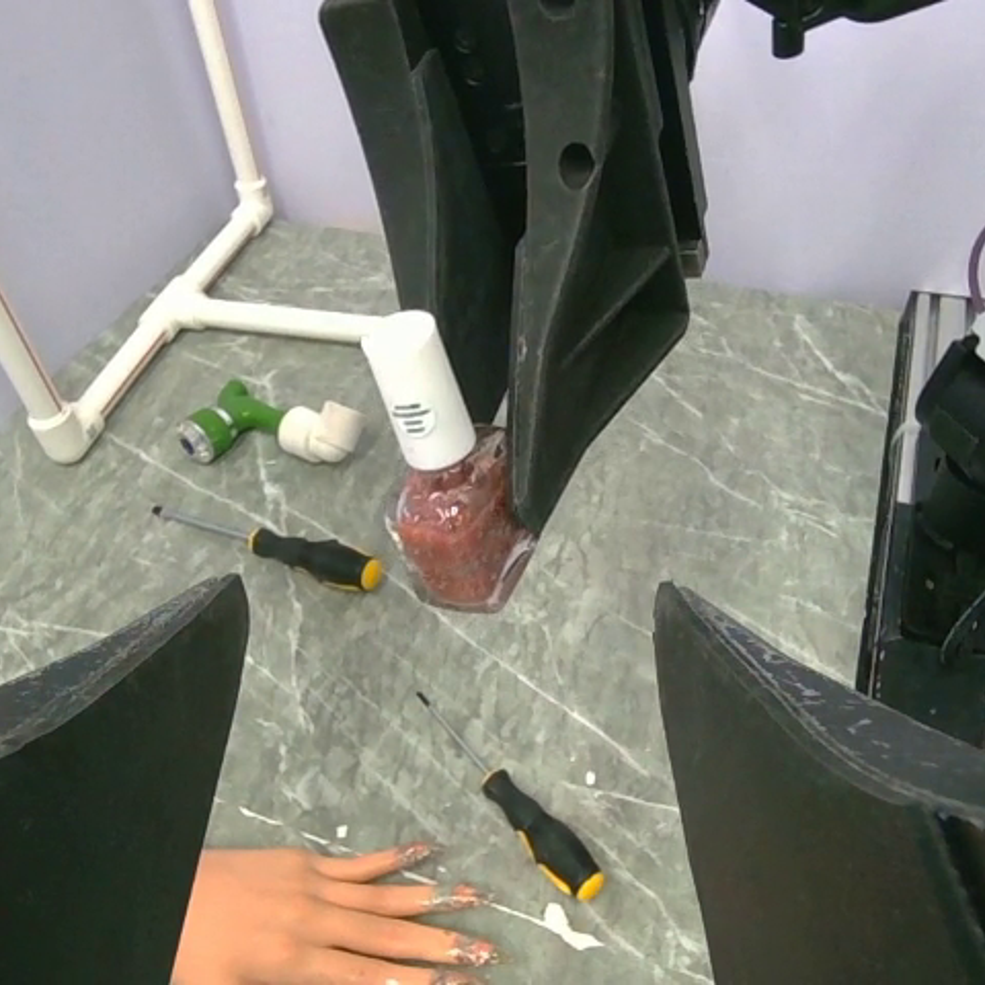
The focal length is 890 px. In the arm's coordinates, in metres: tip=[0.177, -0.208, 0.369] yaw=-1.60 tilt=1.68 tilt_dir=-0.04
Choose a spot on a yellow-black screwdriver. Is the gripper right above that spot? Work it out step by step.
Yellow-black screwdriver: at (557, 850)
Spot straight below the gripper: below the image
Offset right in the image ~ 0.014 m
Offset up in the image ~ 0.101 m
Image right, in the arm's axes = (cos(yaw), sin(yaw)) = (cos(-1.60), sin(-1.60)) = (-0.029, -1.000)
Image up, in the arm's axes = (-sin(yaw), cos(yaw)) = (1.000, -0.029)
Move = offset right * image right + offset up * image up = 0.014 * (-0.029, -1.000) + 0.101 * (1.000, -0.029) = (0.101, -0.017) m
Target = tip + move = (0.177, -0.208) + (0.101, -0.017) = (0.278, -0.225) m
Length of the move = sqrt(0.101**2 + (-0.017)**2) = 0.102 m
Lined up (within 0.02 m)? 0.102 >= 0.02, so no
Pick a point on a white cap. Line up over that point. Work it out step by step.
White cap: at (407, 349)
Spot straight below the gripper: below the image
Offset right in the image ~ -0.008 m
Offset up in the image ~ 0.050 m
Image right, in the arm's axes = (cos(yaw), sin(yaw)) = (cos(-1.60), sin(-1.60)) = (-0.029, -1.000)
Image up, in the arm's axes = (-sin(yaw), cos(yaw)) = (1.000, -0.029)
Move = offset right * image right + offset up * image up = -0.008 * (-0.029, -1.000) + 0.050 * (1.000, -0.029) = (0.050, 0.007) m
Target = tip + move = (0.177, -0.208) + (0.050, 0.007) = (0.227, -0.201) m
Length of the move = sqrt(0.050**2 + 0.007**2) = 0.050 m
Lined up before the move (within 0.02 m)? 0.050 >= 0.02, so no
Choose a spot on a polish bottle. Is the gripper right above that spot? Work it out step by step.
Polish bottle: at (460, 538)
Spot straight below the gripper: below the image
Offset right in the image ~ -0.002 m
Offset up in the image ~ 0.037 m
Image right, in the arm's axes = (cos(yaw), sin(yaw)) = (cos(-1.60), sin(-1.60)) = (-0.029, -1.000)
Image up, in the arm's axes = (-sin(yaw), cos(yaw)) = (1.000, -0.029)
Move = offset right * image right + offset up * image up = -0.002 * (-0.029, -1.000) + 0.037 * (1.000, -0.029) = (0.037, 0.001) m
Target = tip + move = (0.177, -0.208) + (0.037, 0.001) = (0.214, -0.207) m
Length of the move = sqrt(0.037**2 + 0.001**2) = 0.037 m
Lined up (within 0.02 m)? 0.037 >= 0.02, so no
